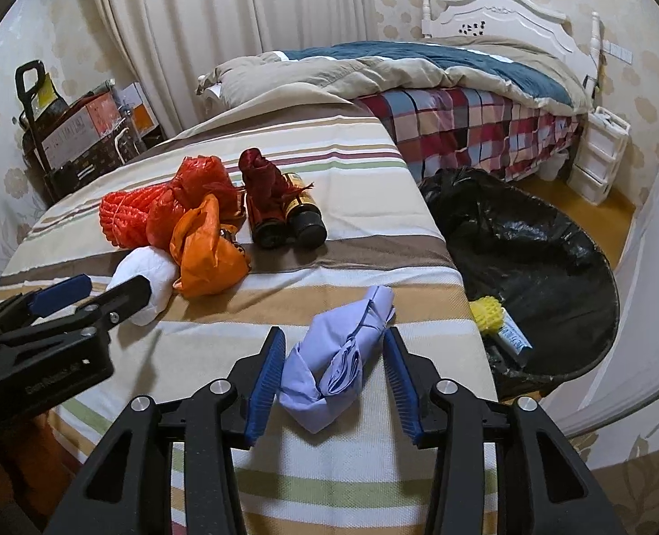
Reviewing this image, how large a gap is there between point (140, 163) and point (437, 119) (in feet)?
2.035

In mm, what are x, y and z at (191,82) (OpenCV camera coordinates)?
(-952, -1263, 1409)

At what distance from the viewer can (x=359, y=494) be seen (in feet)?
0.269

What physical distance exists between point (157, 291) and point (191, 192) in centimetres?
6.9

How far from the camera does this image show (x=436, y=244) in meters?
0.163

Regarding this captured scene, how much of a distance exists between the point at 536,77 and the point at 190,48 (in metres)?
1.981

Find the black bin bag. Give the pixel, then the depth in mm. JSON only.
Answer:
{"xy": [537, 255], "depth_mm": 294}

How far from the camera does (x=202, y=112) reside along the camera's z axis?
5.253ft

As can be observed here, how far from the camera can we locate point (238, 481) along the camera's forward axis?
8.8cm

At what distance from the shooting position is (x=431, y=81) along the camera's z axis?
1.630 feet

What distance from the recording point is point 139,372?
0.127 m

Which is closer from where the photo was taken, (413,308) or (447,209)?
(413,308)

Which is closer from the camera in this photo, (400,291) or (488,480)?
(488,480)

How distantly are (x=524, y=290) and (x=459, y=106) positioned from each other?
0.507 metres

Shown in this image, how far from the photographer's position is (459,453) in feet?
0.160

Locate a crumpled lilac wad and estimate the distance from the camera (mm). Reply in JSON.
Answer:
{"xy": [329, 362], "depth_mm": 106}

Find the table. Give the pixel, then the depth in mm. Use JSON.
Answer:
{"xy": [342, 484], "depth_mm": 86}

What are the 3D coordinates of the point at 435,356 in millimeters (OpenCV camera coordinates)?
(49, 42, 118)

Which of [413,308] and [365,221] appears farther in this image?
[365,221]

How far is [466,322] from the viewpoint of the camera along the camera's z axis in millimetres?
126

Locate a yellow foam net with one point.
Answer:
(486, 313)
